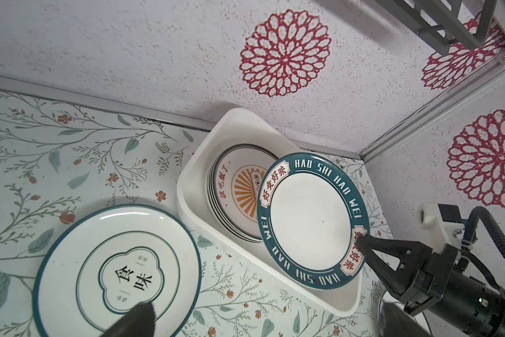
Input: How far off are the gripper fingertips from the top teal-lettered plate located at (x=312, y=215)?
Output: Roughly 24.2 centimetres
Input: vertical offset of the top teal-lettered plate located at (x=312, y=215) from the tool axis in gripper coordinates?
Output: 10.2 centimetres down
